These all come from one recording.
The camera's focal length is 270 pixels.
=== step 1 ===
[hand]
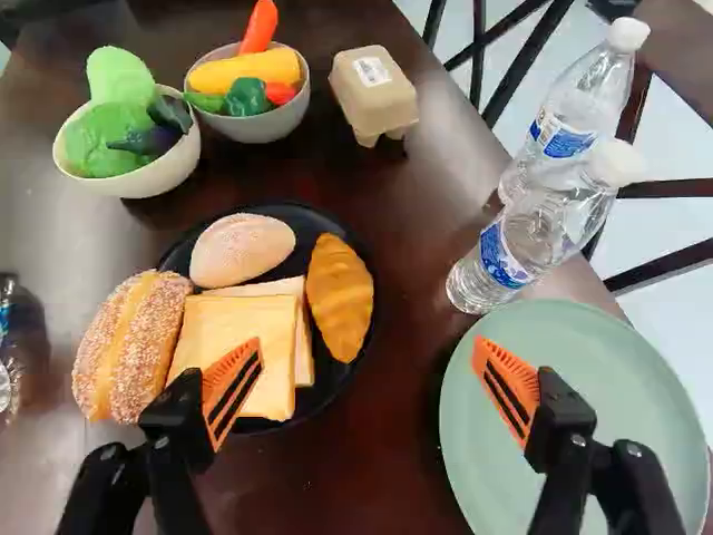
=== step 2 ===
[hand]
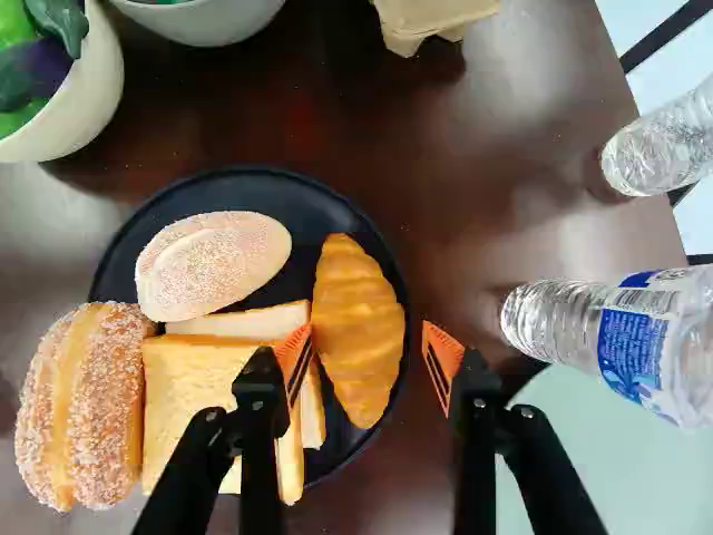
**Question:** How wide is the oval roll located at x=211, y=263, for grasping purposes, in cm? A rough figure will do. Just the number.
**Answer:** 6

